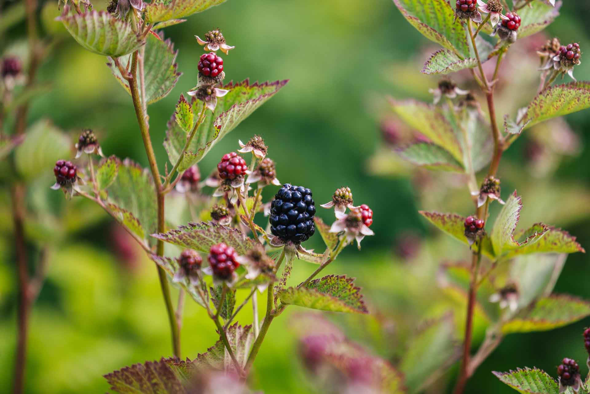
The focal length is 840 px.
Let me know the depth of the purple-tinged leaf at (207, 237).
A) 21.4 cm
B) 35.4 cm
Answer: B
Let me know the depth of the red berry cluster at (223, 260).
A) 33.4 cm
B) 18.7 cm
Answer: A
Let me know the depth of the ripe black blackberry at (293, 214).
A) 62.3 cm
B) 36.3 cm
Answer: B
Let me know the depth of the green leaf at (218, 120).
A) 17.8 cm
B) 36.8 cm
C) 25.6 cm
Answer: B
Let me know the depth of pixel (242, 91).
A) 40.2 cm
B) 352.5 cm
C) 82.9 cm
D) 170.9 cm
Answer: A
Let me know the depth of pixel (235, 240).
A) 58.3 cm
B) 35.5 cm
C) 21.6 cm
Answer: B
